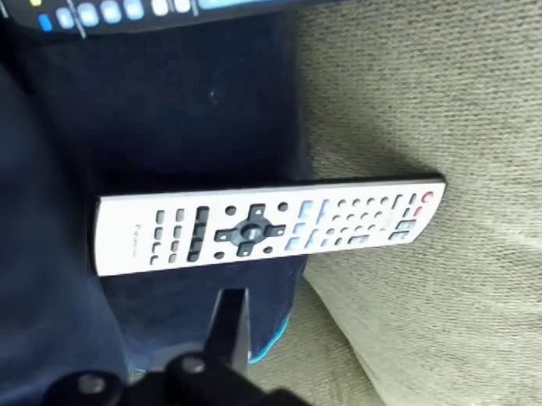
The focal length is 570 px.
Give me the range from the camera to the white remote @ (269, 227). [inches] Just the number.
11.8
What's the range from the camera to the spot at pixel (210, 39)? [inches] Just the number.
10.0
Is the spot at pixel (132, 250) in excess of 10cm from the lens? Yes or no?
yes
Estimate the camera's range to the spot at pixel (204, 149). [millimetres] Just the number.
287
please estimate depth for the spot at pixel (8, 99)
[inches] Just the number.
9.0
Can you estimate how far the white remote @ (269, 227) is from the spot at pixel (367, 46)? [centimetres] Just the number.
10.7
